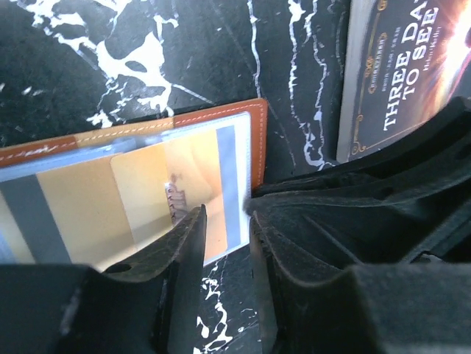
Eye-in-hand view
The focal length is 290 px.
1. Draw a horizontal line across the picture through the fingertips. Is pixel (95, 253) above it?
no
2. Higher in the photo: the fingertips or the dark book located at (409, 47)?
the dark book located at (409, 47)
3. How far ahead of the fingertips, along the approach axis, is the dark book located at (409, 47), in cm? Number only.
12.4
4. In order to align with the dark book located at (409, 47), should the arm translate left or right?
right
